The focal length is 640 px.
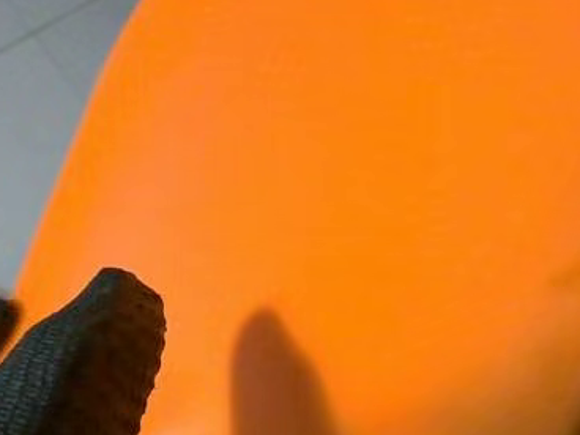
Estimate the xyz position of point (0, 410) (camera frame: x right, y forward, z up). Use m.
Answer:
(-0.029, 0.063, -0.019)

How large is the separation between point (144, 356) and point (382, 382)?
0.04 m

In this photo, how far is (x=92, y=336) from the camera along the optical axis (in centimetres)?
7.6

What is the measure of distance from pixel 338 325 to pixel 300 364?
1.0cm

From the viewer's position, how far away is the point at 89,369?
73mm

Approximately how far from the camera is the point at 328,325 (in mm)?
107

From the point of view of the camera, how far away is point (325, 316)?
0.357ft

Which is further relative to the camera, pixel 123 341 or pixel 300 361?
pixel 300 361

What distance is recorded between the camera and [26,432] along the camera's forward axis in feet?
0.20

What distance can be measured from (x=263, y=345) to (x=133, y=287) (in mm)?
35

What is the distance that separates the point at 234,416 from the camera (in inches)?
4.53

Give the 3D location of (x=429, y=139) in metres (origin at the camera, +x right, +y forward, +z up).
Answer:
(0.023, 0.106, 0.013)

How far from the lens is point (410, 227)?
0.10m

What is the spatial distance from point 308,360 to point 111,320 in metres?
0.04

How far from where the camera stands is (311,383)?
0.341 ft

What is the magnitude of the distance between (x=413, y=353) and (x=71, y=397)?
46 millimetres

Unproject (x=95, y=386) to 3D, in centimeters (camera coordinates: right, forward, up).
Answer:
(-2.3, 7.3, -2.0)

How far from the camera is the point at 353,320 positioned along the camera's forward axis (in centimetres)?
10.3
